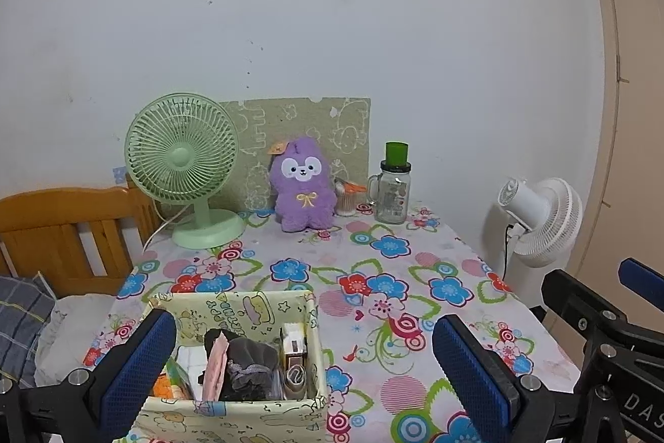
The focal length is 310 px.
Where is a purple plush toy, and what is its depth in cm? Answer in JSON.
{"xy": [300, 172], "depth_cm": 69.3}
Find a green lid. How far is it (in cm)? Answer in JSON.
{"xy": [395, 149], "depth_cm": 65.8}
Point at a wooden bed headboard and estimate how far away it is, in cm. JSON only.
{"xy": [34, 224], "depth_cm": 70.5}
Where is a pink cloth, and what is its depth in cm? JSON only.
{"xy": [216, 363], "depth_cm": 26.9}
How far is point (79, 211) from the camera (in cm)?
71.6
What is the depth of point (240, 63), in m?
0.66
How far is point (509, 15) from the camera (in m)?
0.63
